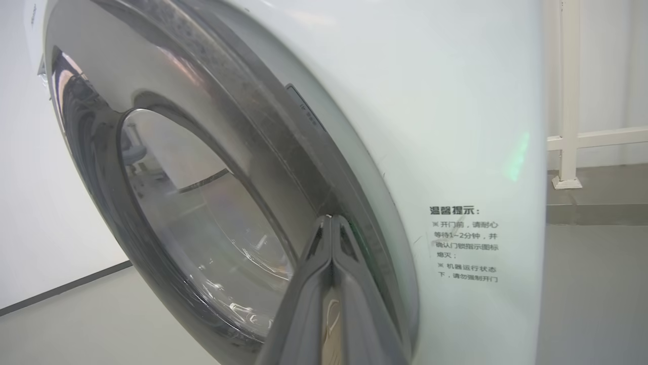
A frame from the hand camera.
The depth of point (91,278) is 52.5 in.
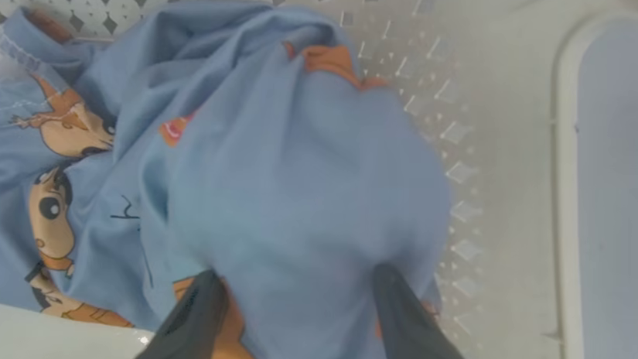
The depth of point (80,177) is 5.4 in.
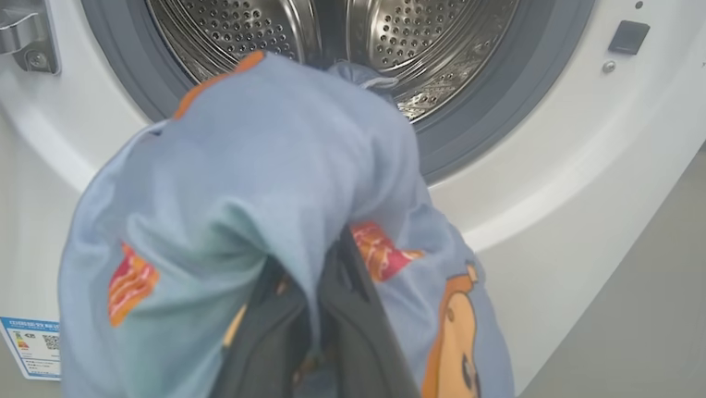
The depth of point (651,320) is 28.9 in.
